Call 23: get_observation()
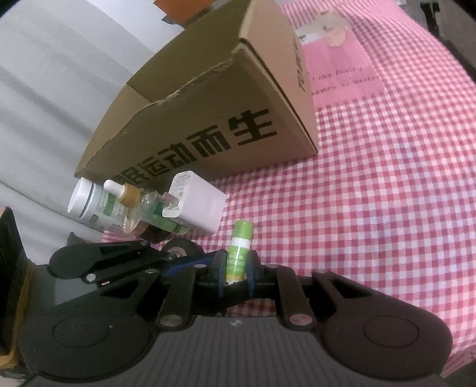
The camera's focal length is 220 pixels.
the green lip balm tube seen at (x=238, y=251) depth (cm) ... 13.6
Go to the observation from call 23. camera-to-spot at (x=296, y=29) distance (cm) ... 28.1
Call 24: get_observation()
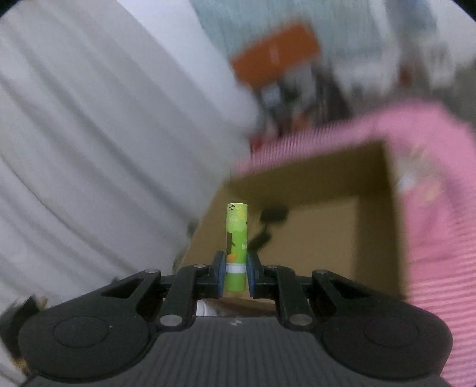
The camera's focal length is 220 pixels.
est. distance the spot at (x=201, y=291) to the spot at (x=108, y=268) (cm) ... 118.4
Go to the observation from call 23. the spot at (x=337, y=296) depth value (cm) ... 6.6
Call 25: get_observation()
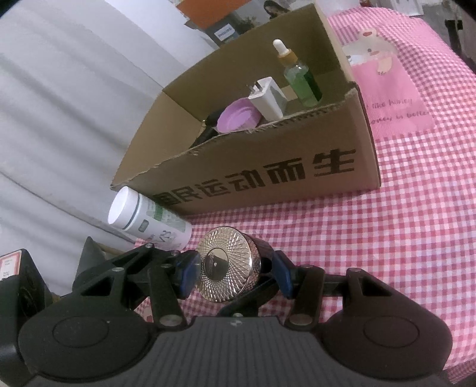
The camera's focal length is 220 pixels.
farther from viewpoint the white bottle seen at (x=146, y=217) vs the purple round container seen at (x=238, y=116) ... purple round container
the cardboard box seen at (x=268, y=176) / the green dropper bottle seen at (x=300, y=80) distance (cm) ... 13.9
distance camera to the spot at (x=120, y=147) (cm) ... 117.5
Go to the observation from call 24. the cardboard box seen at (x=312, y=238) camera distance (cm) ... 35.7
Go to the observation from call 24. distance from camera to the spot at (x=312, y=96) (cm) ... 101.0
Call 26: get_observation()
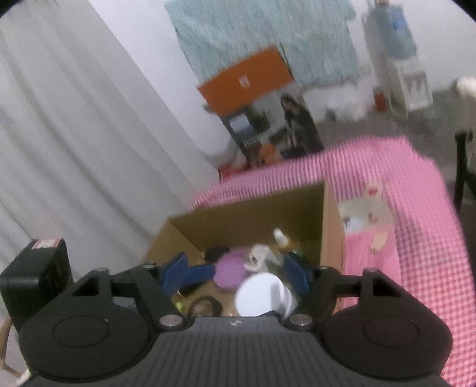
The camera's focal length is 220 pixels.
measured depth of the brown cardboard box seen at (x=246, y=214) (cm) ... 33.8
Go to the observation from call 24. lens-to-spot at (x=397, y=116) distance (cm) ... 38.6
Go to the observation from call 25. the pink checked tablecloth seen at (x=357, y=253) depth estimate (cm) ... 15.8
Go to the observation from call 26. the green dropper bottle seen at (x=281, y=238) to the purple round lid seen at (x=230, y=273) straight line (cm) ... 14.3
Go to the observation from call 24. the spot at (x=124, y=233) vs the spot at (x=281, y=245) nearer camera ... spot at (x=281, y=245)
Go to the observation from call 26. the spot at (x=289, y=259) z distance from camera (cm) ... 11.2
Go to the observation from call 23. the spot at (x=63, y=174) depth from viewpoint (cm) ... 92.8
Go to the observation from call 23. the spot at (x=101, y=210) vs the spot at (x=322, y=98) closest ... spot at (x=322, y=98)
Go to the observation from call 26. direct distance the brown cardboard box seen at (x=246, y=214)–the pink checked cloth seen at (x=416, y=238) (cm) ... 25.4
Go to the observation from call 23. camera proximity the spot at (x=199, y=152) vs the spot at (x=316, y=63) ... spot at (x=199, y=152)
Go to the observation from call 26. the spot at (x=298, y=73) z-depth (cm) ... 141.4
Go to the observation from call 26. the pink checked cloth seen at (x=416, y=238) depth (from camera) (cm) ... 22.4
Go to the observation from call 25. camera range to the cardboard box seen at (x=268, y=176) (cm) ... 18.1
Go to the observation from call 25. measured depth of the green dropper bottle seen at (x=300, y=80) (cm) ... 22.7
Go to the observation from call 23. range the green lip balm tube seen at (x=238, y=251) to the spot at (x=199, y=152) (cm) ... 9.4
